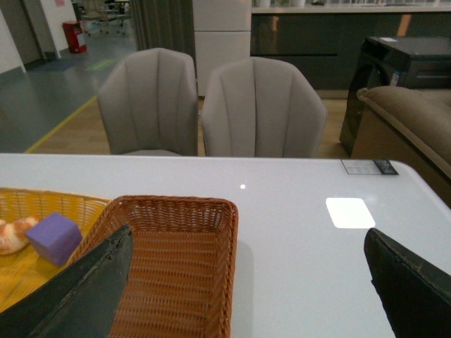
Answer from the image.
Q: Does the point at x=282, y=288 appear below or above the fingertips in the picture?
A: below
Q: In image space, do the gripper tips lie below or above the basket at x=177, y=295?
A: above
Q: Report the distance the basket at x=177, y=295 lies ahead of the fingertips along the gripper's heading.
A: 20.1 cm
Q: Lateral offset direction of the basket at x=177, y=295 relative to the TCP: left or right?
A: left
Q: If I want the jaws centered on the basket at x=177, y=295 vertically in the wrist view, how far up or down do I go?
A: down: 31.0 cm
